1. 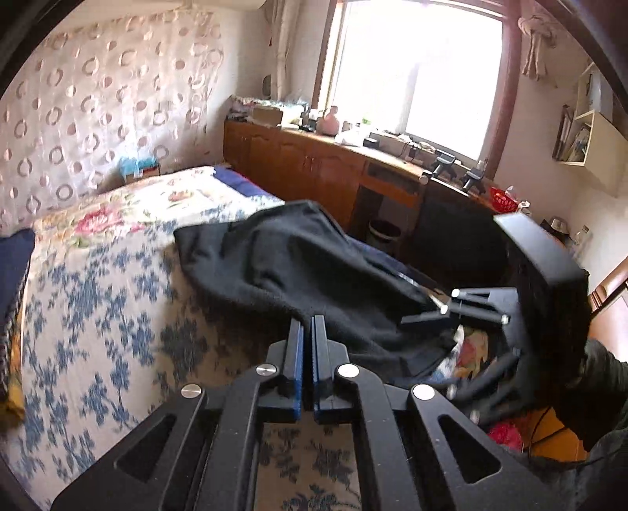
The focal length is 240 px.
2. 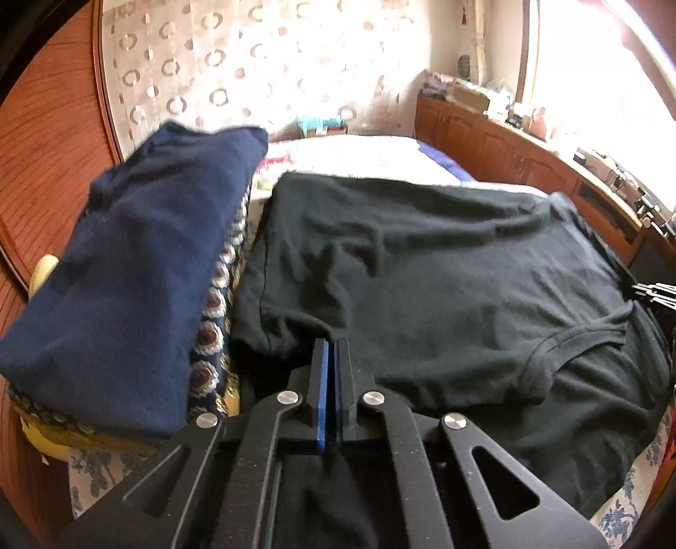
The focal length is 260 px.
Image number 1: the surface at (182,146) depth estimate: 168.2 centimeters
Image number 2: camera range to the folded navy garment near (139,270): 9.4 centimeters
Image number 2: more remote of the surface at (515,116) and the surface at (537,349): the surface at (515,116)
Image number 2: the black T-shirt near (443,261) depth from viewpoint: 19.2 centimeters
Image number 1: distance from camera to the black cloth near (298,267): 28.7 centimeters
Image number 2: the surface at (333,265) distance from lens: 17.5 centimeters
